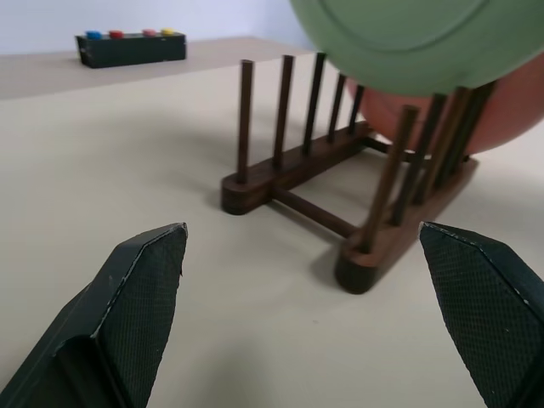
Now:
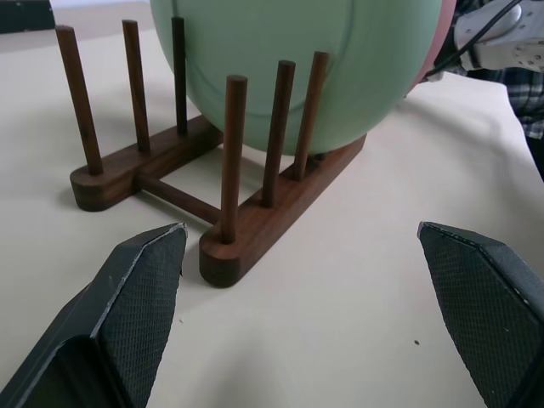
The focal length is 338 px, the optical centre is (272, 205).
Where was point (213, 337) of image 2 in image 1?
[352, 336]
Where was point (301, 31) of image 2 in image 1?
[444, 64]
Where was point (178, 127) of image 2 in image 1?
[304, 146]
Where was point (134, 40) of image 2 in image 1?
[289, 70]
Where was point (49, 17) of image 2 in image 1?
[183, 49]
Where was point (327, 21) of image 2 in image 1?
[474, 56]
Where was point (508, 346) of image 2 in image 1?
on the gripper
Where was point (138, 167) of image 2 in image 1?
[274, 179]
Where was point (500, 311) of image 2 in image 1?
on the gripper
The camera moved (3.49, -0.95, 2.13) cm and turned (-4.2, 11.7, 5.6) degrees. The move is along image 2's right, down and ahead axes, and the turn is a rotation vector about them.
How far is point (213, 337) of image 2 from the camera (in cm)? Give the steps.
In image 1: (352, 336)
Lens distortion: small
Without the rotation = (352, 336) rotated by (4.2, -11.7, -5.6) degrees = (291, 300)
Disparity in x = 291 - 213 = 78 px
Pixels from centre = 291 - 272 = 19 px
Depth = (focal length * move right - pixels from centre * move ahead) / disparity = (338 * 3.49 - 19 * 2.13) / 78 = (1179.62 - 40.47) / 78 = 1139.15 / 78 = 14.6 cm
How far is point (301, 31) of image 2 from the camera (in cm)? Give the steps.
In image 1: (444, 64)
Lens distortion: small
Without the rotation = (444, 64) rotated by (4.2, -11.7, -5.6) degrees = (354, 33)
Disparity in x = 354 - 301 = 53 px
Pixels from centre = 354 - 272 = 82 px
Depth = (focal length * move right - pixels from centre * move ahead) / disparity = (338 * 3.49 - 82 * 2.13) / 53 = (1179.62 - 174.66) / 53 = 1004.96 / 53 = 19.0 cm
